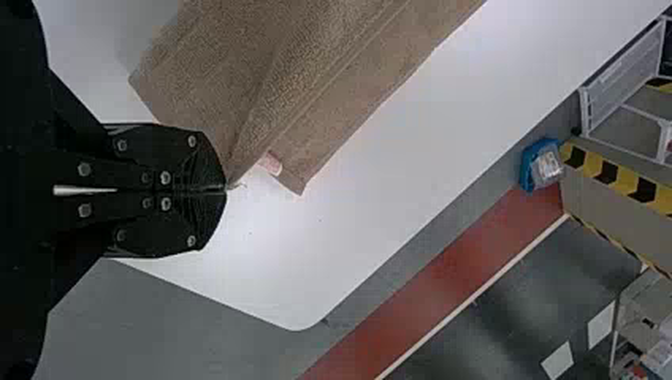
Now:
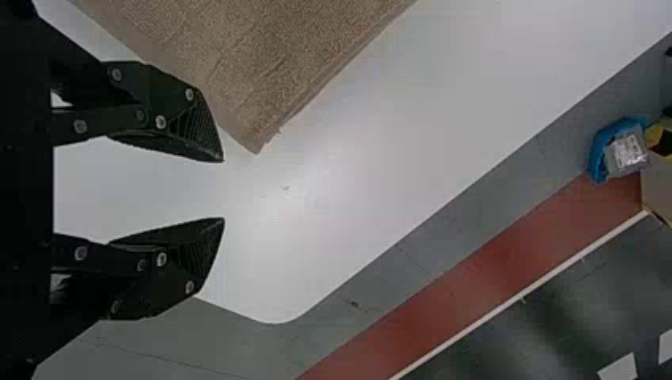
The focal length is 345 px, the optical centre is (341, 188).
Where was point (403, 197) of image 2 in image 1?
[398, 221]
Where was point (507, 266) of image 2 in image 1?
[459, 273]
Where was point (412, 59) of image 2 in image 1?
[408, 129]
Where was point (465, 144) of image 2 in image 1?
[440, 181]
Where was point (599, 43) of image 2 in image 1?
[522, 110]
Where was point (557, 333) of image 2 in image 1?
[505, 330]
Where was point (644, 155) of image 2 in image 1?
[560, 168]
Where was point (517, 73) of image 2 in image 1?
[473, 132]
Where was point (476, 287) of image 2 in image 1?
[433, 294]
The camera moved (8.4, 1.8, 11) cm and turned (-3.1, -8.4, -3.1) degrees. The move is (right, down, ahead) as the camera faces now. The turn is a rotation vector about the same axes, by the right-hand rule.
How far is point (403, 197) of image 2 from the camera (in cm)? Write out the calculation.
In image 1: (398, 221)
Lens distortion: small
With the camera's turn undone = (398, 221) rotated by (3.1, 8.4, 3.1) degrees = (450, 208)
Disparity in x = 450 − 403 = 47 px
Pixels from centre = 450 − 341 = 109 px
Depth = (focal length × move right − pixels from centre × move ahead) ÷ disparity = (345 × 8.4 − 109 × 11) ÷ 47 = (2898 − 1199) ÷ 47 = 1699 ÷ 47 = 36.1 cm
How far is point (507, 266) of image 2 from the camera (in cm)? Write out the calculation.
In image 1: (459, 273)
Lens distortion: small
With the camera's turn undone = (459, 273) rotated by (3.1, 8.4, 3.1) degrees = (512, 266)
Disparity in x = 512 − 507 = 5 px, too small to triangulate
Depth ≈ 225.3 cm
